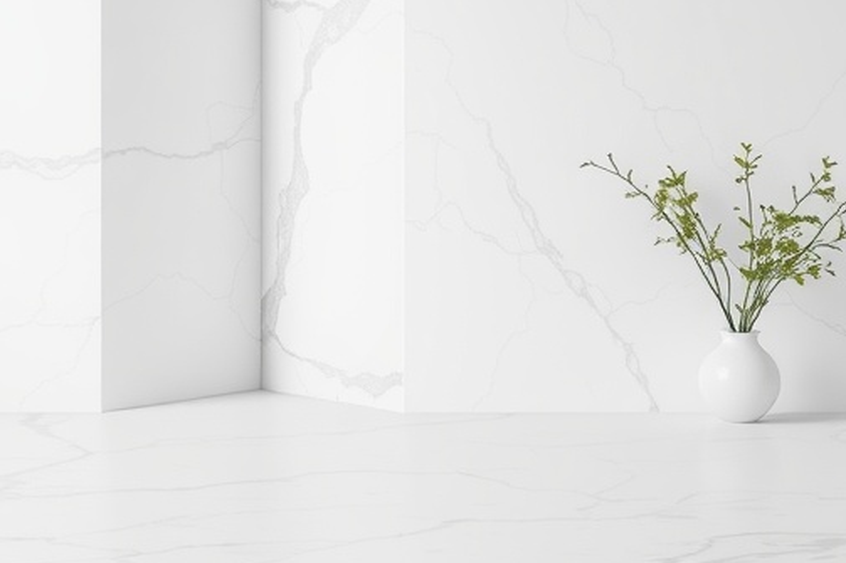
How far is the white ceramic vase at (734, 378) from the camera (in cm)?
244.7
